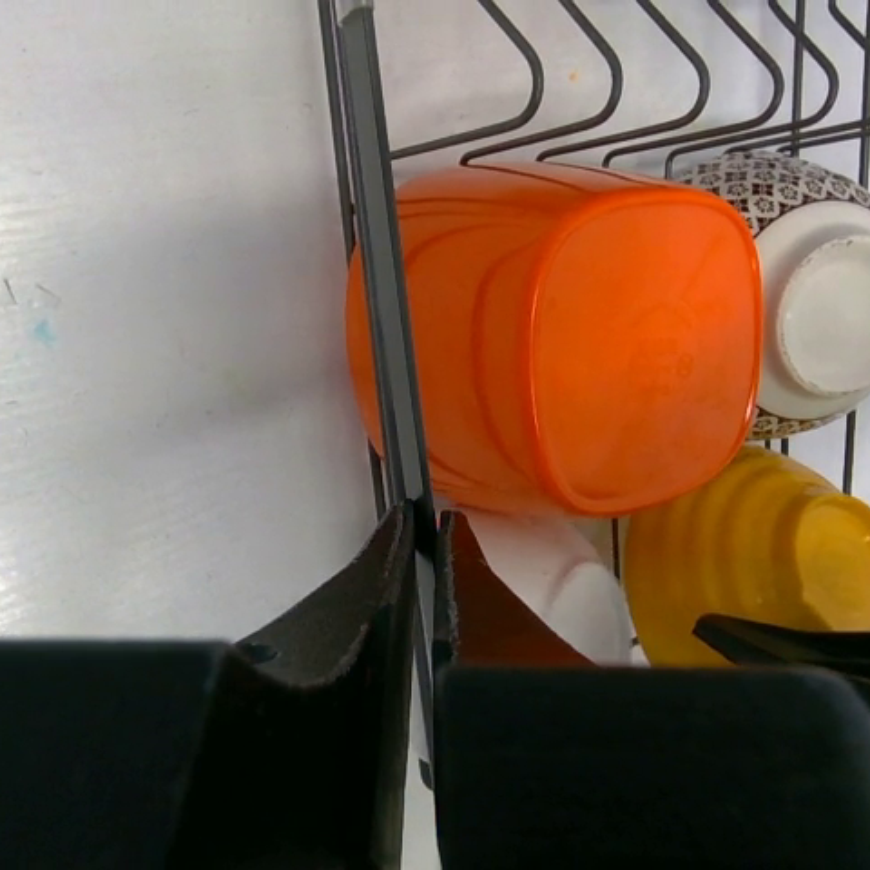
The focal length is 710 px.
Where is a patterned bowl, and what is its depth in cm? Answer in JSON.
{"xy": [843, 294], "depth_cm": 23.3}
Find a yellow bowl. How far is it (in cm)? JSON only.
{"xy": [765, 544], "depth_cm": 24.2}
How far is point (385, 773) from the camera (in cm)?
9.3
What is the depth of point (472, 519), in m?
0.22
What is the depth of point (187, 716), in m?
0.04
